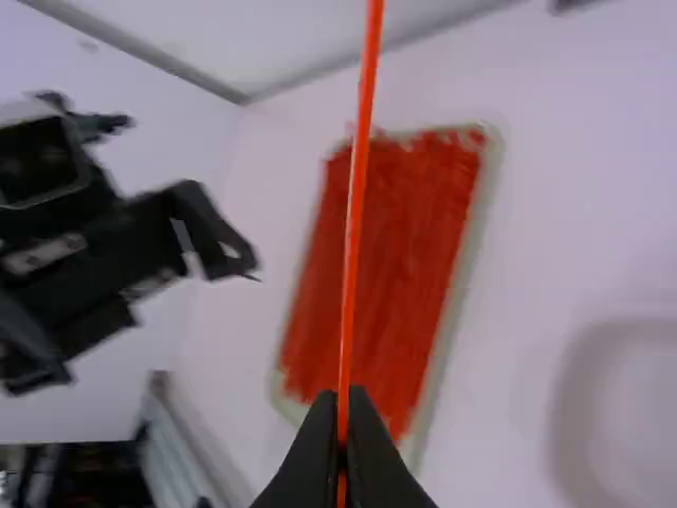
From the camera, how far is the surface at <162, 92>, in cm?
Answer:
84.0 cm
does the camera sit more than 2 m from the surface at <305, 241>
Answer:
no
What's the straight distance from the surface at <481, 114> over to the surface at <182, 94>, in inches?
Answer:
26.8 in
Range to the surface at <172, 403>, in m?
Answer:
0.845 m
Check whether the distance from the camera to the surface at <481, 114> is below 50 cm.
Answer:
yes
